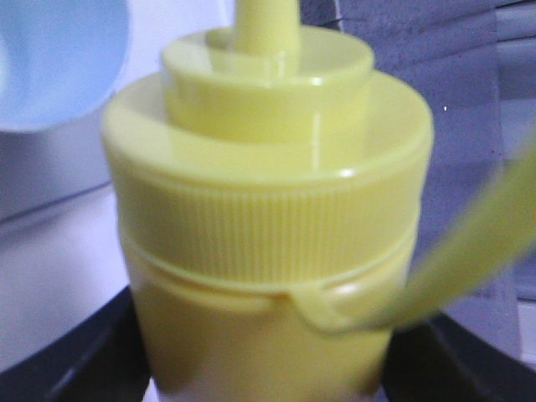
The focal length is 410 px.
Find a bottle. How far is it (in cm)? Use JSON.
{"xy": [269, 157], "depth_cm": 6.1}
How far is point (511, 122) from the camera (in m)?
0.824
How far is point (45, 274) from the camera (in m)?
0.235
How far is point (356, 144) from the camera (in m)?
0.065
